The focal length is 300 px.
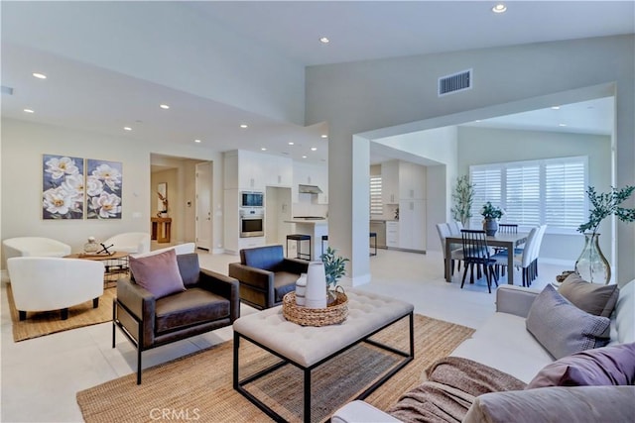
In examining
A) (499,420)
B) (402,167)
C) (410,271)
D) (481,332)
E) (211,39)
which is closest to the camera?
(499,420)

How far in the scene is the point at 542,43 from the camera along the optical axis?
3217 mm

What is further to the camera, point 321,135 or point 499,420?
point 321,135

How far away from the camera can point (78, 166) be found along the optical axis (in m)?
5.80

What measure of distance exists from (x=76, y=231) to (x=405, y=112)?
20.8 ft

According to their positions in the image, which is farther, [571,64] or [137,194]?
[137,194]

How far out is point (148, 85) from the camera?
358 centimetres

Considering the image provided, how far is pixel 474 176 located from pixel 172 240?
939cm

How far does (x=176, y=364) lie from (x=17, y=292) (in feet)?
7.07

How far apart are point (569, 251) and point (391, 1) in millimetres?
6609

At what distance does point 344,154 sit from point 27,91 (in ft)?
14.3

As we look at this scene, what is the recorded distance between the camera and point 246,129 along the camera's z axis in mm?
5641

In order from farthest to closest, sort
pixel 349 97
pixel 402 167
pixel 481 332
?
pixel 402 167
pixel 349 97
pixel 481 332

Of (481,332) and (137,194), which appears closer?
(481,332)

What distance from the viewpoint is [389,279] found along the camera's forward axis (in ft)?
17.4

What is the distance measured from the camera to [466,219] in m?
7.94

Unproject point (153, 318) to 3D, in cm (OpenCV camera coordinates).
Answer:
(-121, 79, 223)

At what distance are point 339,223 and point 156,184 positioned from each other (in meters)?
8.61

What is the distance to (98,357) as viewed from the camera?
257 cm

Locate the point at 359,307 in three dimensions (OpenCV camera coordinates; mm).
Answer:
(338, 771, 2416)

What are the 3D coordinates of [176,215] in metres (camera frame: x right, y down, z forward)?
(-4.63, 0.13, 9.88)

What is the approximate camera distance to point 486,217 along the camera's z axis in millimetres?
5328

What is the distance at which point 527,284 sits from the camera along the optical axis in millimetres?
4777
